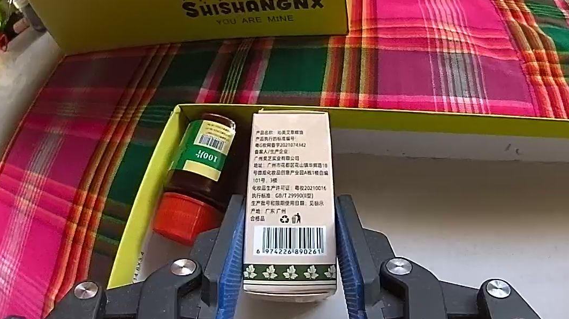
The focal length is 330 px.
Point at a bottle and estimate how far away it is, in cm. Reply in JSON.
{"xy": [197, 191], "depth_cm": 12.5}
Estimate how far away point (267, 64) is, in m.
0.203
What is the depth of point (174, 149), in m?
0.146
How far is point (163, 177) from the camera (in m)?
0.138
